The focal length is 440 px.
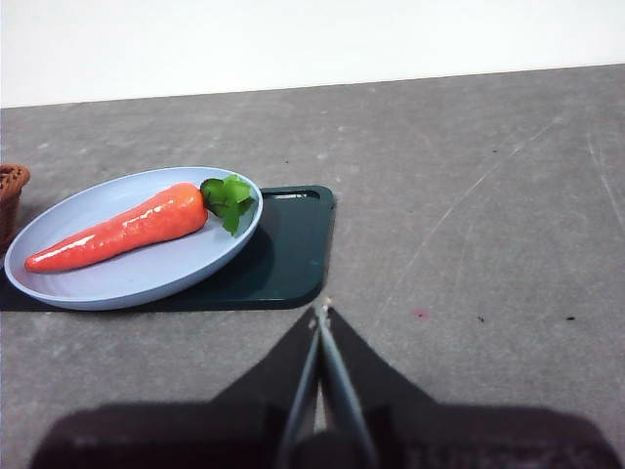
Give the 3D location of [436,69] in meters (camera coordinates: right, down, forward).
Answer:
(0.190, -0.268, 0.724)

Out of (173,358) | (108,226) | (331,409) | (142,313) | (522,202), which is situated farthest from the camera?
(522,202)

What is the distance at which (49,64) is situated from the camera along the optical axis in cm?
77.6

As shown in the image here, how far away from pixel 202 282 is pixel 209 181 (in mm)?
93

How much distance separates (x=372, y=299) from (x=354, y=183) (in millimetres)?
176

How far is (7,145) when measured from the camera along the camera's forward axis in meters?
0.653

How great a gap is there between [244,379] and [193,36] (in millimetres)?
757

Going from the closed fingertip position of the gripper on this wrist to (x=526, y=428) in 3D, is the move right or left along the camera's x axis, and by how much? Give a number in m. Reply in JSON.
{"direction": "right", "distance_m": 0.024}

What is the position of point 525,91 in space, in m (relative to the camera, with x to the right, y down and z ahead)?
(0.293, -0.202, 0.630)

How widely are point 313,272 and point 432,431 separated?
0.273m

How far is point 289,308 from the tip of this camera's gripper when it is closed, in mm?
187

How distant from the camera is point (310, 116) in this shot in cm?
63.3

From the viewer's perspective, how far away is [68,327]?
0.311 metres

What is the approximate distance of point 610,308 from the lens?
27.8cm

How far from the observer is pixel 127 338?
0.297 m

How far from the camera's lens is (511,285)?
0.995 ft

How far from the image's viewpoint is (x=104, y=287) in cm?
33.2

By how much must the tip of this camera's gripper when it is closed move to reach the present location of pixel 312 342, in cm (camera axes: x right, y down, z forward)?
(-0.3, -0.4, -2.0)

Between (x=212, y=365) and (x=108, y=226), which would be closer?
(x=212, y=365)

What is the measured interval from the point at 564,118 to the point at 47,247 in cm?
56.9

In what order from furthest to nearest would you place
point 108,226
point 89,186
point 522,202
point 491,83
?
1. point 491,83
2. point 89,186
3. point 522,202
4. point 108,226

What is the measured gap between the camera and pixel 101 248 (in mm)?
347

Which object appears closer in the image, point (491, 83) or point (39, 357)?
point (39, 357)

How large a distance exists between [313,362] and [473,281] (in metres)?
0.234

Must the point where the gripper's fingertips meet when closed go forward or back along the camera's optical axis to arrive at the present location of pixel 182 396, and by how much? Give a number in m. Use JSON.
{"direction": "forward", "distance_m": 0.132}

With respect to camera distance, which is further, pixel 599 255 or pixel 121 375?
pixel 599 255

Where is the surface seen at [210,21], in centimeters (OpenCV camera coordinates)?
(-17.7, -34.1, 71.3)
